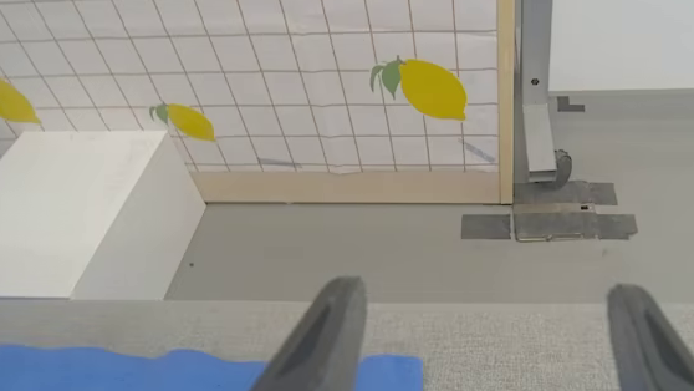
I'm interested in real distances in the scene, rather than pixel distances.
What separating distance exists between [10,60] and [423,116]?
0.538 meters

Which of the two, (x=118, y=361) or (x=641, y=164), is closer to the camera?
(x=118, y=361)

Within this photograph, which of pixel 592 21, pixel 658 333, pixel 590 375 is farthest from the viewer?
pixel 592 21

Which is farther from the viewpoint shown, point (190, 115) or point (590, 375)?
point (190, 115)

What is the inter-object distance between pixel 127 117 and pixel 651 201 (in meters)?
0.750

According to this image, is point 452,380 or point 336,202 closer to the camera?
point 452,380

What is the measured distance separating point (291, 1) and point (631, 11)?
1.575ft

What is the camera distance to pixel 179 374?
0.347 metres

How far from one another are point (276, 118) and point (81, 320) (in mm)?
503

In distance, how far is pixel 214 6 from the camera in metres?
0.768

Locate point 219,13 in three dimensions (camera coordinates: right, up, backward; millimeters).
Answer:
(-143, 212, -771)

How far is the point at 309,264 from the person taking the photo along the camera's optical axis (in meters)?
0.896

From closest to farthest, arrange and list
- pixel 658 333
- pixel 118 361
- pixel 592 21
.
1. pixel 658 333
2. pixel 118 361
3. pixel 592 21

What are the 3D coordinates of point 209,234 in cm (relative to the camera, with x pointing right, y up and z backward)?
(-20.2, -6.1, -98.3)

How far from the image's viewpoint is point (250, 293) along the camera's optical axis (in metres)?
0.883

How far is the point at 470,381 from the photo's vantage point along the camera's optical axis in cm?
30.9

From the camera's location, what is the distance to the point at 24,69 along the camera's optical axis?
2.927ft

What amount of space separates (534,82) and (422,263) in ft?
1.106

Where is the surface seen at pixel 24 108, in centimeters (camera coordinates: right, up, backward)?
(-43.9, 11.8, -94.6)

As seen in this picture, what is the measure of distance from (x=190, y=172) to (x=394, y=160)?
31.3 centimetres

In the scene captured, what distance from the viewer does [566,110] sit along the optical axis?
40.27 inches

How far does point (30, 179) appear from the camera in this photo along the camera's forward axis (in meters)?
0.903

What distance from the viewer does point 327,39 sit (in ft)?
2.511
